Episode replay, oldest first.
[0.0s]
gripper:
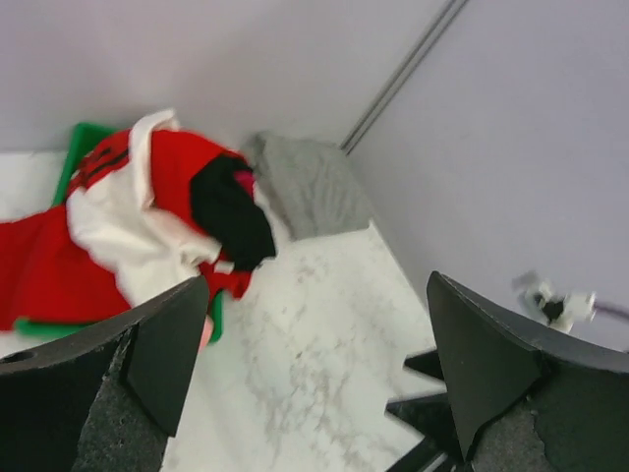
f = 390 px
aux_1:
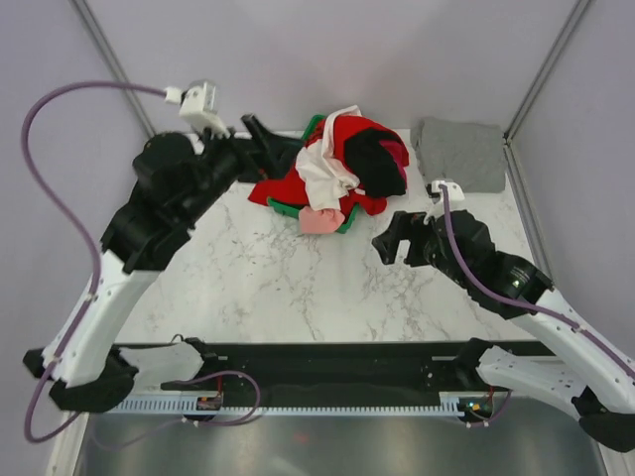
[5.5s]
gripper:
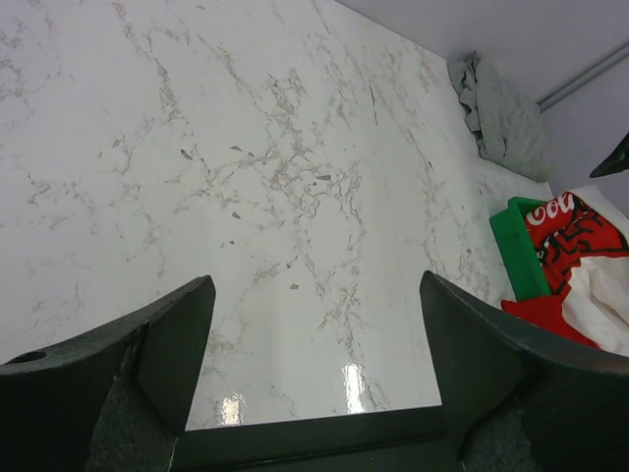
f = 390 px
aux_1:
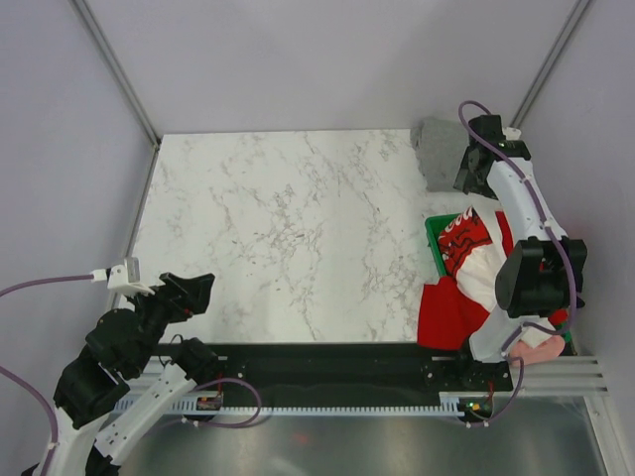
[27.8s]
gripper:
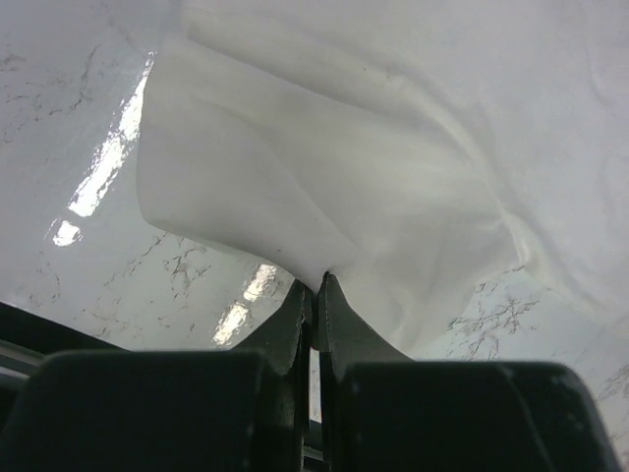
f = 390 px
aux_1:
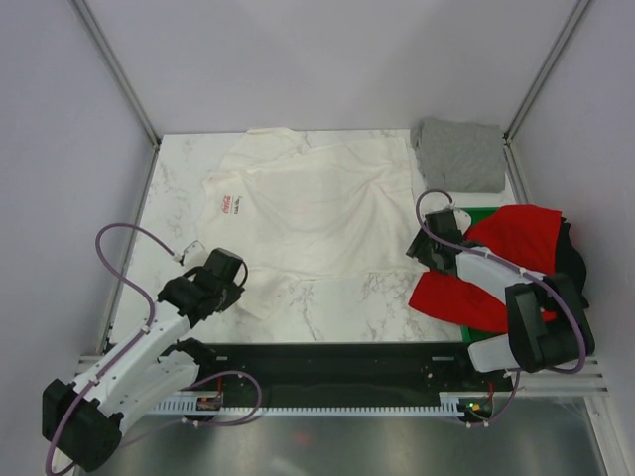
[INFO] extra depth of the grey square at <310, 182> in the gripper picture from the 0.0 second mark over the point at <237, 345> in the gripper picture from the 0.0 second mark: 241 millimetres
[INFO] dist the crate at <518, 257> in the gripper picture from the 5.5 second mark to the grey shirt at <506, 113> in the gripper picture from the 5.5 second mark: 354 millimetres
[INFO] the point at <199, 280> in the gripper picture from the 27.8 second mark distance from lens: 206 millimetres
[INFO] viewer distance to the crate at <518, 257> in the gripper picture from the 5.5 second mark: 646 millimetres
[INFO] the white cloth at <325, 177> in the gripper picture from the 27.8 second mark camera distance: 209 millimetres
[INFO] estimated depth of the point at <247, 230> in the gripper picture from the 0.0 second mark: 604 millimetres
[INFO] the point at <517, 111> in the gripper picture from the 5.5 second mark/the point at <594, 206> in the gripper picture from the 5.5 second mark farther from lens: the point at <517, 111> in the gripper picture from the 5.5 second mark
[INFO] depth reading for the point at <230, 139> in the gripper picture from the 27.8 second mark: 189 millimetres
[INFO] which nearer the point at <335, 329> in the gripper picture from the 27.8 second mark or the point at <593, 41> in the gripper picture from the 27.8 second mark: the point at <335, 329> in the gripper picture from the 27.8 second mark
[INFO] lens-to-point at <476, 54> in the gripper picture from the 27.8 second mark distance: 205 millimetres
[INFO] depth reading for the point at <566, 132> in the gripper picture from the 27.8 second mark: 236 millimetres
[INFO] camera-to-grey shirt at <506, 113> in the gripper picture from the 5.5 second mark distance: 822 millimetres
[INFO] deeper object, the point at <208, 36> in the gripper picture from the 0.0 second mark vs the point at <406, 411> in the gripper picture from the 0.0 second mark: the point at <208, 36> in the gripper picture from the 0.0 second mark
